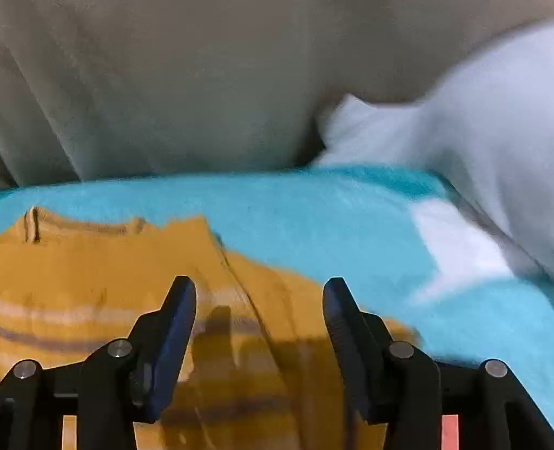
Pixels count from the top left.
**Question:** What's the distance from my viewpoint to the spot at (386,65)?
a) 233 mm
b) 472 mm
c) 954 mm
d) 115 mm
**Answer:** a

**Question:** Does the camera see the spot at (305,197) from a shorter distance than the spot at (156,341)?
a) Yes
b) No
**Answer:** b

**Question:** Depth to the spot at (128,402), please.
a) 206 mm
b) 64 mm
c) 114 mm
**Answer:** b

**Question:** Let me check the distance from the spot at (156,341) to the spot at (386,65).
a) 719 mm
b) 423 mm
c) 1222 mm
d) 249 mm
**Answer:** d

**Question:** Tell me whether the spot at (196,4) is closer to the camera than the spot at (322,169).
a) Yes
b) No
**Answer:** a

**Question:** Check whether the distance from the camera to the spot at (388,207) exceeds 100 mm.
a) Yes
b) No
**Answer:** a

